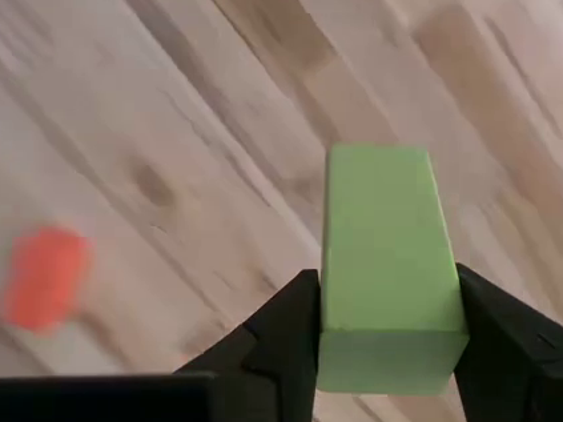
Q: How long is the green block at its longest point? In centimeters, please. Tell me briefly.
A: Approximately 6.5 centimetres.
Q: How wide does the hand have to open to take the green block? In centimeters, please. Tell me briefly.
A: Maybe 2.9 centimetres.
